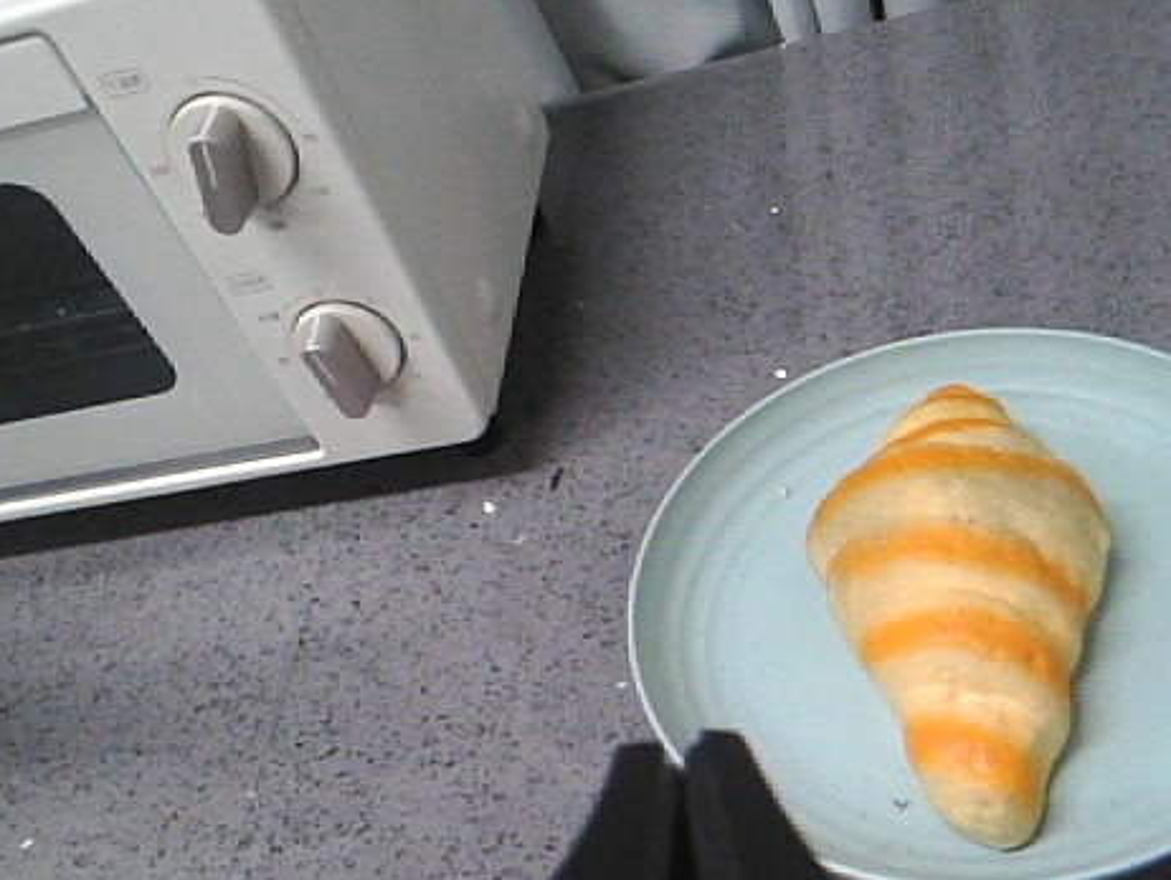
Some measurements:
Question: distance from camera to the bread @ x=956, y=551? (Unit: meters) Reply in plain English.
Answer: The depth of the bread @ x=956, y=551 is 0.328 m.

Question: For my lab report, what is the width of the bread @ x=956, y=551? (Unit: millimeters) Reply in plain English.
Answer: Side to side, the width of the bread @ x=956, y=551 is about 73 mm.

